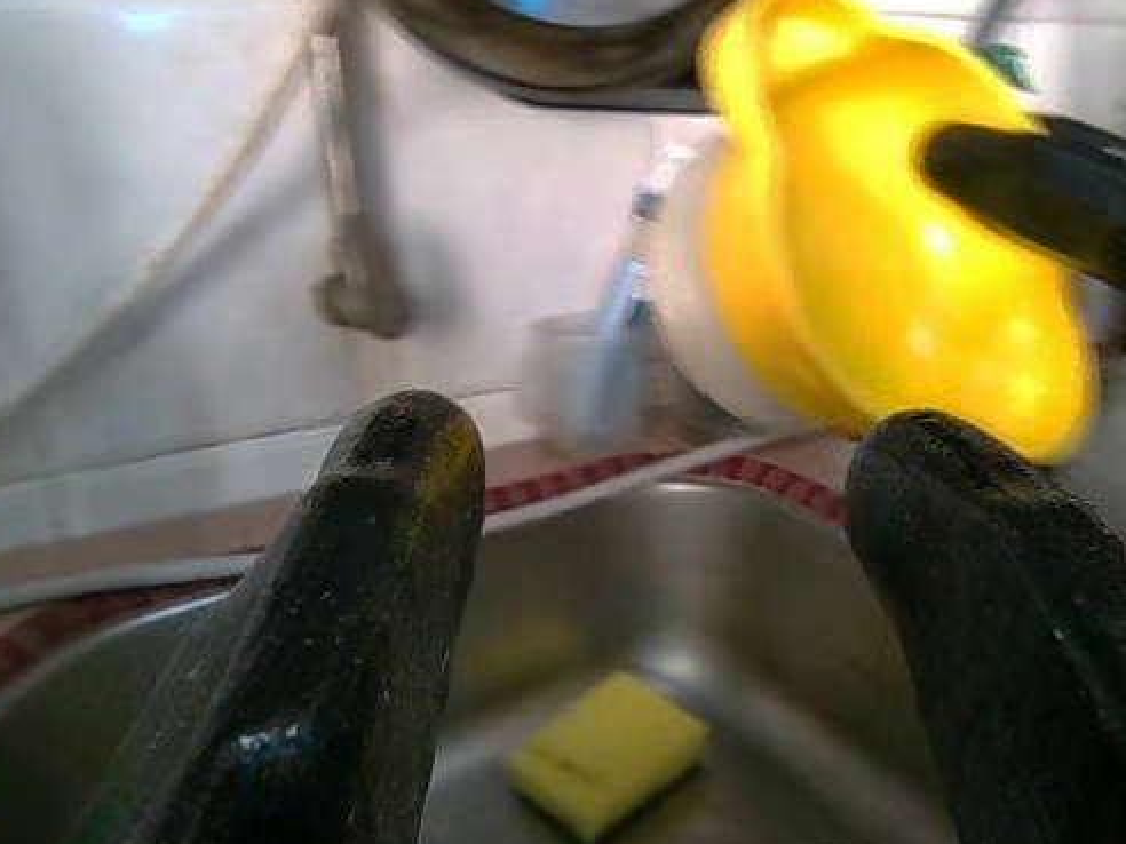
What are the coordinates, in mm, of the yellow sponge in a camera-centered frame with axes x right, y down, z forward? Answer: 5, 205, 497
